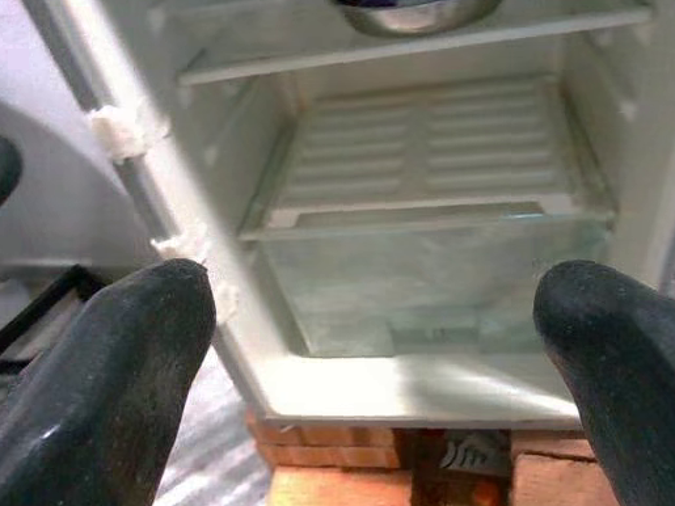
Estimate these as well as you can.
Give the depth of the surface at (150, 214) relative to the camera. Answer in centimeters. 46.0cm
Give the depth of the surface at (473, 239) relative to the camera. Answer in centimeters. 54.4cm
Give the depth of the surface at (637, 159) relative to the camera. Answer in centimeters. 43.3cm
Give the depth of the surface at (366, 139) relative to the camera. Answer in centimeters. 63.2cm
